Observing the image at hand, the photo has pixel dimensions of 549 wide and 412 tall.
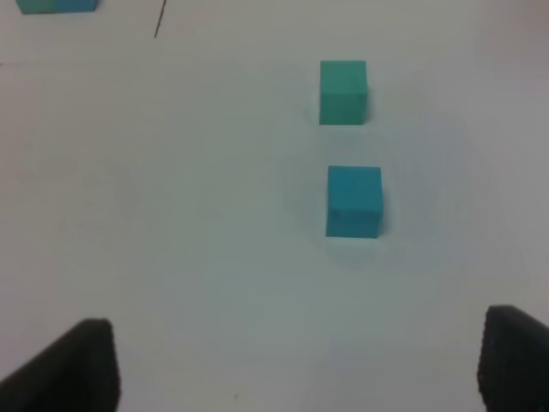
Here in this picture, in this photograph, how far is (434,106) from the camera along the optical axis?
1.588ft

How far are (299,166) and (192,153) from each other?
9.5cm

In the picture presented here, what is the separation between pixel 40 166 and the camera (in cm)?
45.2

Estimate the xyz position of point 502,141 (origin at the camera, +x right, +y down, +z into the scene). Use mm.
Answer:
(196, -57, 458)

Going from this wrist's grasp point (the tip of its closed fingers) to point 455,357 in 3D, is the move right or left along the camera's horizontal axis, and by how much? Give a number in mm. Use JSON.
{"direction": "right", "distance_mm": 115}

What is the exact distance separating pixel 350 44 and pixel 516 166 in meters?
0.209

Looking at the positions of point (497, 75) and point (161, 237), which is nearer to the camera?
point (161, 237)

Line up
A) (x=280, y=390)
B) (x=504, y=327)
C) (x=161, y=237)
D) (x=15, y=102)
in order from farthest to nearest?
(x=15, y=102)
(x=161, y=237)
(x=280, y=390)
(x=504, y=327)

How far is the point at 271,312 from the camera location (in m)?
0.367

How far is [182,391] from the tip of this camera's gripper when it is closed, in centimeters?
24.2

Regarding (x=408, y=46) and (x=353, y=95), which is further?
(x=408, y=46)

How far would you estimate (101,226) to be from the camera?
1.359ft

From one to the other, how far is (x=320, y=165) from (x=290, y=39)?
0.173 m

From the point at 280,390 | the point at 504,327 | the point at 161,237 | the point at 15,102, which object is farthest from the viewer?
the point at 15,102

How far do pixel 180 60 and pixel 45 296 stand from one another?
0.889 feet

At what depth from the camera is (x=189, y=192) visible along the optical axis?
43.2 cm

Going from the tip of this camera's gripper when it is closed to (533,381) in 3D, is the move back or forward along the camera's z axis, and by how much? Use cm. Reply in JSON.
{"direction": "back", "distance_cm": 2.3}

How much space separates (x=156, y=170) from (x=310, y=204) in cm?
13.5

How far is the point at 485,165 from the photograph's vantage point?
44.2 centimetres

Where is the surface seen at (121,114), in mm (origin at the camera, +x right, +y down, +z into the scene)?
(-144, -85, 487)

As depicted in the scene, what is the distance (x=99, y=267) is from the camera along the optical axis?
0.392 meters

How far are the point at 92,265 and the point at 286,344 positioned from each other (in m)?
0.157

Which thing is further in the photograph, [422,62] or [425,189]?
[422,62]

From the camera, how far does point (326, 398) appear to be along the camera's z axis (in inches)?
13.06

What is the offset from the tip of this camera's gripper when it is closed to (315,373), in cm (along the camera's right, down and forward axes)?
(2.3, 7.9, 22.1)

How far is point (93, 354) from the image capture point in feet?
0.345

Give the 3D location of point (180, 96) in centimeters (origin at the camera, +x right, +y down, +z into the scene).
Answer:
(-9.1, -10.5, 50.0)
